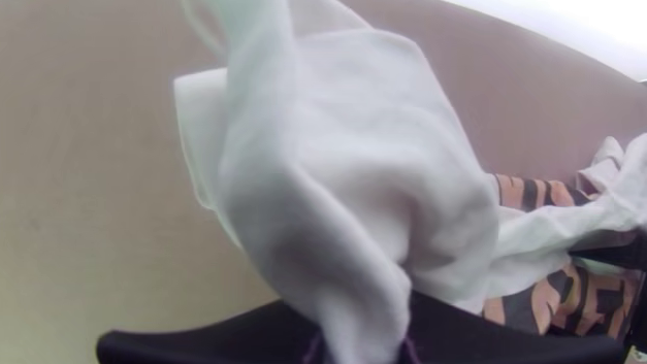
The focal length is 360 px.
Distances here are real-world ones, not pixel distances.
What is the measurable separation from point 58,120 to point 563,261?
1.448 feet

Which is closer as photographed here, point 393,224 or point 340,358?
point 340,358

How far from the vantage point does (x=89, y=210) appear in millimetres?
203

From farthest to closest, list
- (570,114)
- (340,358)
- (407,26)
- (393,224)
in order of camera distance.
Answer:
1. (570,114)
2. (407,26)
3. (393,224)
4. (340,358)

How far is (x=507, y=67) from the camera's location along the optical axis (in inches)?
11.60

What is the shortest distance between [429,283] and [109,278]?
0.682 feet

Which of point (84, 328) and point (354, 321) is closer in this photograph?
point (354, 321)

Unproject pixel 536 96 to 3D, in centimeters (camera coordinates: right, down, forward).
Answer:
(21.0, -8.8, 30.3)

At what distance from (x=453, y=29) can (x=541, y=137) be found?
0.452 ft

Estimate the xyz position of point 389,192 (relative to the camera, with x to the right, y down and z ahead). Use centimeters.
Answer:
(1.7, 0.3, 9.3)

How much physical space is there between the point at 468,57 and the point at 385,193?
248mm

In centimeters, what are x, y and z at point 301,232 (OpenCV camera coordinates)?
(-0.5, 1.1, 7.4)

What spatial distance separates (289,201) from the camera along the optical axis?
0.073m

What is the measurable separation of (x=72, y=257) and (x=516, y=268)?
346 millimetres

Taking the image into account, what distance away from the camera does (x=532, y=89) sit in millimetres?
303

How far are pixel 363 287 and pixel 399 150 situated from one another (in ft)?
0.134

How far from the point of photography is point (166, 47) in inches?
8.66

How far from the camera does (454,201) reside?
99mm

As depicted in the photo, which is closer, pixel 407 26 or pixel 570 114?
pixel 407 26

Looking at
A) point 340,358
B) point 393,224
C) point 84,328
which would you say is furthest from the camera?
point 84,328

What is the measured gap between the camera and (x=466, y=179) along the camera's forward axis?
0.327 feet

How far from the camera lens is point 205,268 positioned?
8.77 inches

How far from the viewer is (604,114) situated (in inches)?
13.37
